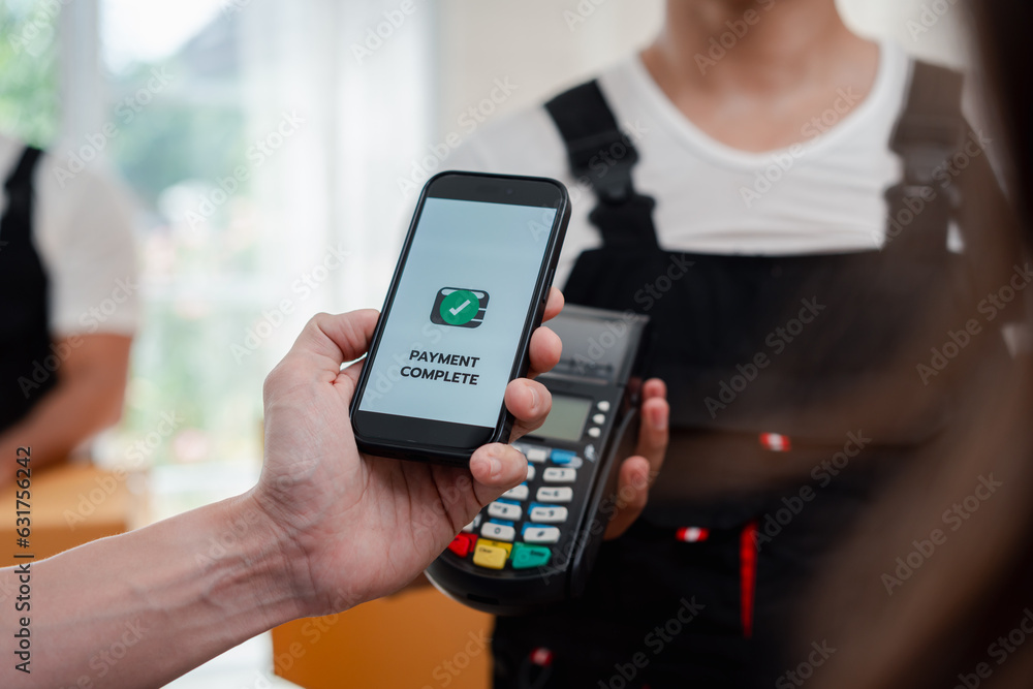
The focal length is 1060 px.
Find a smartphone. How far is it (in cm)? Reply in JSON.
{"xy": [459, 316], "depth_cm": 55.3}
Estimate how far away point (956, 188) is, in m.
0.64
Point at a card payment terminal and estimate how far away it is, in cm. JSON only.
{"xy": [560, 475], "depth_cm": 59.1}
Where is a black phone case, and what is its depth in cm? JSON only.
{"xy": [521, 352], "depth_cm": 53.2}
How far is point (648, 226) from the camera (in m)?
0.68
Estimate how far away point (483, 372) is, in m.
0.54
